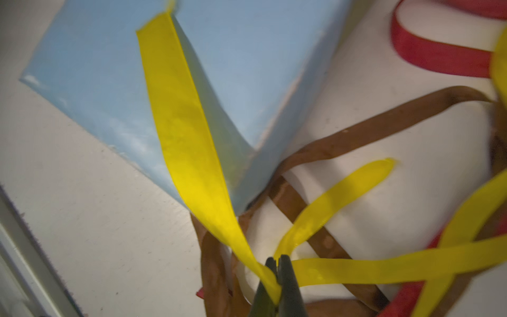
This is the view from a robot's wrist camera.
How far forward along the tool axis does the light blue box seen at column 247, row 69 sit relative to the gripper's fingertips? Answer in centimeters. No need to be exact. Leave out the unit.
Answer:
4
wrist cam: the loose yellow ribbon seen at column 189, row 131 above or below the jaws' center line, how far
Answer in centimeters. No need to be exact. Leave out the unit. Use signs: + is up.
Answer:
6
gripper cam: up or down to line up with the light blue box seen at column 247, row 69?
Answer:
up
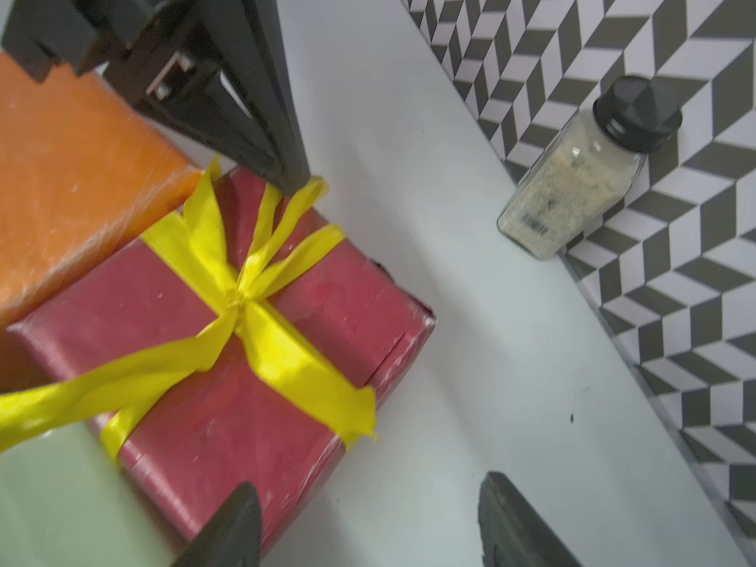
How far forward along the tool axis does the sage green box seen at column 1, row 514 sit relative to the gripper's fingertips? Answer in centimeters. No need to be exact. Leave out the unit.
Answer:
3
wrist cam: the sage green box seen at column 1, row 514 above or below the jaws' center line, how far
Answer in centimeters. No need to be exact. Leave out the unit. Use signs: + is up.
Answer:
-5
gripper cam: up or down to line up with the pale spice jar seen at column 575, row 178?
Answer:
up
